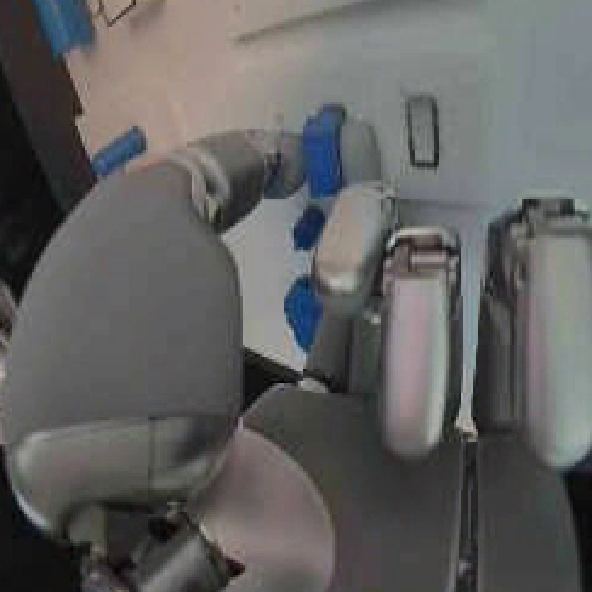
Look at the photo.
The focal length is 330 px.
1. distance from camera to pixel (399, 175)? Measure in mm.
About 126 mm
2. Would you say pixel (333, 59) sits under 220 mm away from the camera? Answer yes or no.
Yes
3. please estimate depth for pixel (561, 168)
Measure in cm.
About 9.2 cm
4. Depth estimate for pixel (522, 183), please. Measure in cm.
About 10.3 cm
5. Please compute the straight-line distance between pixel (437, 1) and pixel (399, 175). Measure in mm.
About 57 mm
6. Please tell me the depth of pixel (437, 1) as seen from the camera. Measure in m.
About 0.082 m
